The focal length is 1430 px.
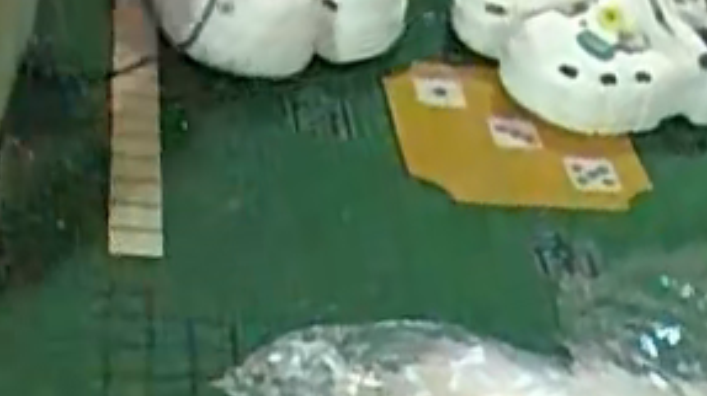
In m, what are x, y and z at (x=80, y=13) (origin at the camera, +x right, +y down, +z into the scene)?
(-0.191, -0.129, 0.993)

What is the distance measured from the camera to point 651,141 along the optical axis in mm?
1298

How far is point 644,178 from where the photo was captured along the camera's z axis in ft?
4.069

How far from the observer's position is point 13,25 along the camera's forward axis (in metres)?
0.961

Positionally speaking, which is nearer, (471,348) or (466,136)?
(471,348)

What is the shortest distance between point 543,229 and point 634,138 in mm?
185

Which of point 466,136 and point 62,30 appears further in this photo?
point 466,136

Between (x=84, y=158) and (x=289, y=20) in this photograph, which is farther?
(x=289, y=20)

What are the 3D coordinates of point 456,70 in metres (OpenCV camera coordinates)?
(0.095, -0.117, 1.307)

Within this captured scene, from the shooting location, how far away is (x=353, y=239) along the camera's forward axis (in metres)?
1.192

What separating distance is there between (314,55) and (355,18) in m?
0.070

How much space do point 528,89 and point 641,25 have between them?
0.376ft

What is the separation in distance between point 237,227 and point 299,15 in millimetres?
188

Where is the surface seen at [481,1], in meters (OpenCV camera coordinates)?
(0.113, -0.174, 1.261)

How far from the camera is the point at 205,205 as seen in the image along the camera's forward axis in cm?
121.0

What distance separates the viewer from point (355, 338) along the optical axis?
3.181ft

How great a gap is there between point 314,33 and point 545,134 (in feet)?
0.734

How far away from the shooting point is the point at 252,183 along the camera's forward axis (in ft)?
3.992

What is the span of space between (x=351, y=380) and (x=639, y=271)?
0.326 m

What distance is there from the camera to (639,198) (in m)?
1.178

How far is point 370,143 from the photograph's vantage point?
1247mm
